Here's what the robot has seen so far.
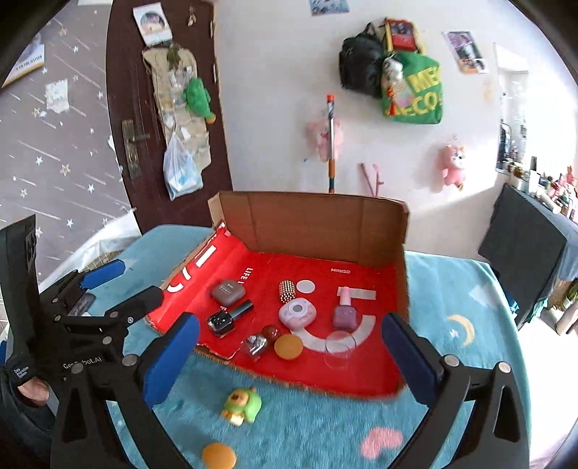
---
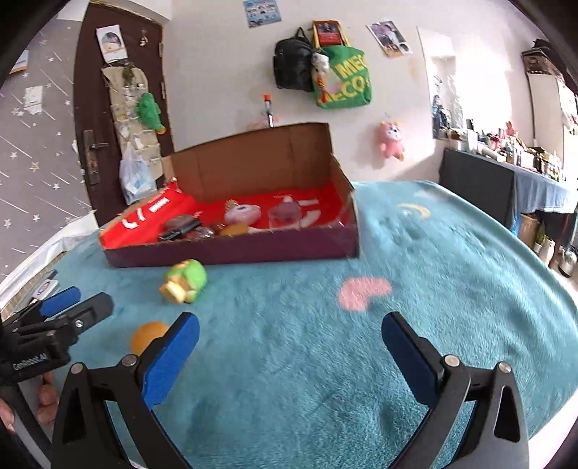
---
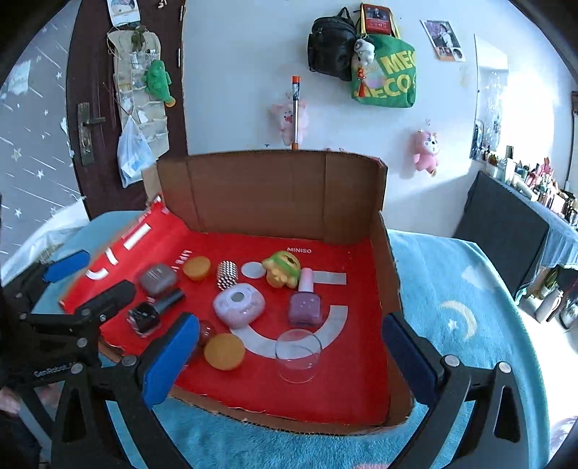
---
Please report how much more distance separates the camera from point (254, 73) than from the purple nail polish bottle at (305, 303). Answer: Around 665 mm
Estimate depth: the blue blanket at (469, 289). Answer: Around 244 mm
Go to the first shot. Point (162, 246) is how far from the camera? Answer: Around 539 mm
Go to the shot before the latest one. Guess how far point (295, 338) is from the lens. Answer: Around 146 mm
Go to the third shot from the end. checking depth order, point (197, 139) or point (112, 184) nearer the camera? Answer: Point (112, 184)
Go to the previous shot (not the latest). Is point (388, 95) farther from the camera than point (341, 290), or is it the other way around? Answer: Point (388, 95)
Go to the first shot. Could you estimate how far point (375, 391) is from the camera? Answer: Around 211 mm
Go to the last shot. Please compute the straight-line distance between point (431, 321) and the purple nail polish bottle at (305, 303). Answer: Around 153 mm
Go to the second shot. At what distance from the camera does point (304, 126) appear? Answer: Around 371 mm
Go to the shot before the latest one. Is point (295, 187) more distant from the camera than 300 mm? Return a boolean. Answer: True
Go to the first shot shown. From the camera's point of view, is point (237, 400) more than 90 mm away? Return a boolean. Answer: True
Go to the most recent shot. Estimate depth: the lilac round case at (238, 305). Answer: Around 208 mm
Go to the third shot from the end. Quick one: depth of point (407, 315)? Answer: Around 219 mm
